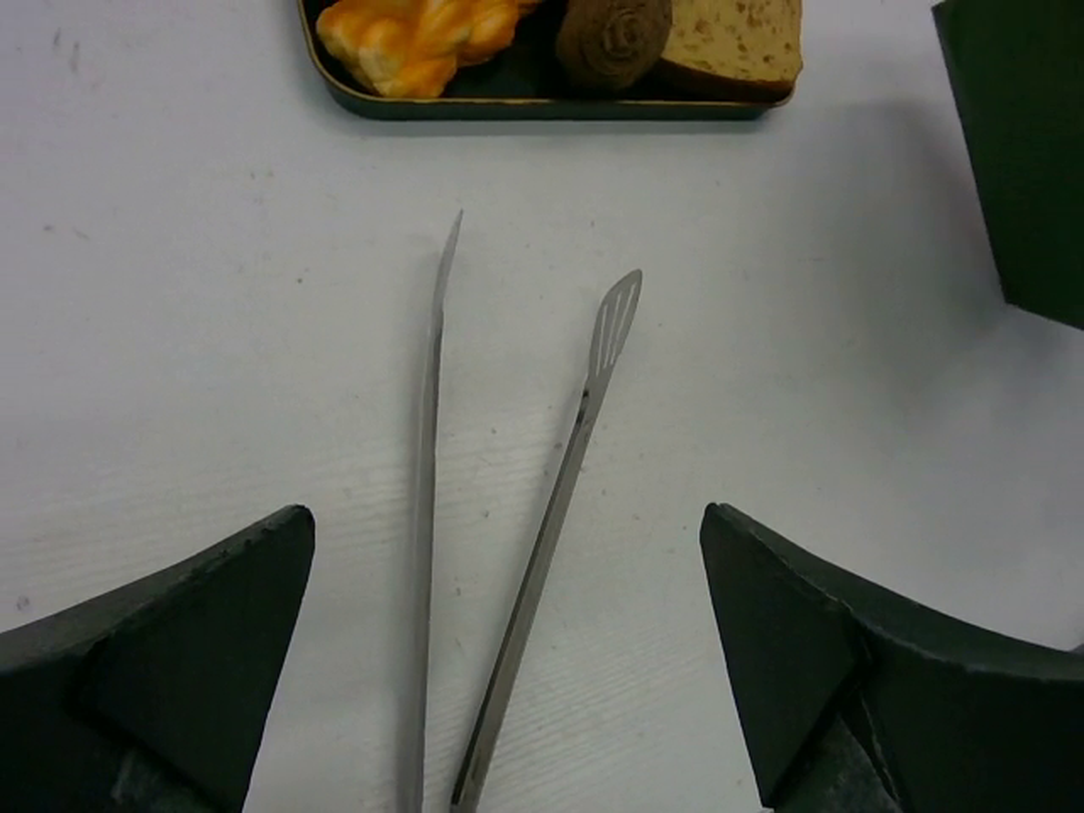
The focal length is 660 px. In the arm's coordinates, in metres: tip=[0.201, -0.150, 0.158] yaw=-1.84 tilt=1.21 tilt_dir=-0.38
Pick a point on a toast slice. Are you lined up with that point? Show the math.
Toast slice: at (732, 49)
Spot straight below the gripper: (424, 582)
Error right in the image ≈ 0.162 m
Error up in the image ≈ 0.323 m
Image right, in the arm's axes = (cos(yaw), sin(yaw)) = (cos(-1.84), sin(-1.84)) = (-0.266, -0.964)
Image up, in the arm's axes = (-sin(yaw), cos(yaw)) = (0.964, -0.266)
Move = error right * image right + error up * image up = 0.162 * (-0.266, -0.964) + 0.323 * (0.964, -0.266) = (0.268, -0.242) m
New position = tip + move = (0.201, -0.150) + (0.268, -0.242) = (0.469, -0.392) m
Distance to move = sqrt(0.268^2 + (-0.242)^2) = 0.361 m
Lined up (within 0.02 m)? 0.361 >= 0.02, so no
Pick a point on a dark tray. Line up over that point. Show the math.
Dark tray: at (520, 83)
Spot straight below the gripper: (424, 582)
Error right in the image ≈ 0.036 m
Error up in the image ≈ 0.284 m
Image right, in the arm's axes = (cos(yaw), sin(yaw)) = (cos(-1.84), sin(-1.84)) = (-0.266, -0.964)
Image up, in the arm's axes = (-sin(yaw), cos(yaw)) = (0.964, -0.266)
Move = error right * image right + error up * image up = 0.036 * (-0.266, -0.964) + 0.284 * (0.964, -0.266) = (0.264, -0.110) m
New position = tip + move = (0.201, -0.150) + (0.264, -0.110) = (0.465, -0.260) m
Distance to move = sqrt(0.264^2 + (-0.110)^2) = 0.286 m
Lined up already (within 0.02 m)? 0.286 >= 0.02, so no
